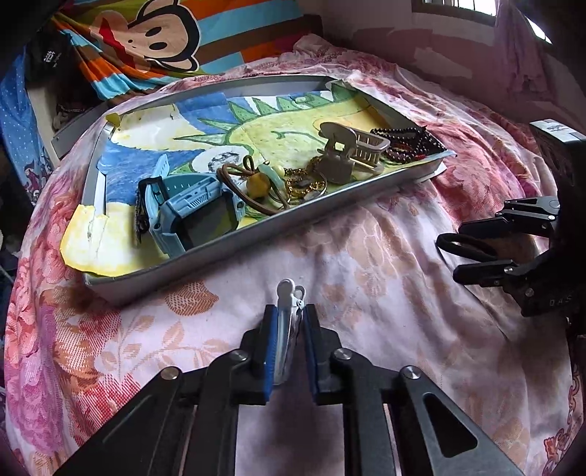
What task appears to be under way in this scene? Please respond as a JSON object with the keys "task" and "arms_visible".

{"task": "sorting or moving small personal accessories to or from a tray", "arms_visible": 2}

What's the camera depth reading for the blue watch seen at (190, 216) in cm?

10.5cm

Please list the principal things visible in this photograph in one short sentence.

The photograph shows a tray of small accessories, a floral bedspread, a cartoon-patterned item and two black robotic grippers.

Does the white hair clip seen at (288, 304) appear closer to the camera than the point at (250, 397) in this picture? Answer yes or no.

No

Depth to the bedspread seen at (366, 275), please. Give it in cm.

12.8cm

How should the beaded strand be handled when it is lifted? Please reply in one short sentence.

It should be grasped gently and lifted slowly so that the strand neither snags on neighbouring items nor breaks.

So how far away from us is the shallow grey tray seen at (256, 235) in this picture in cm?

12.4cm

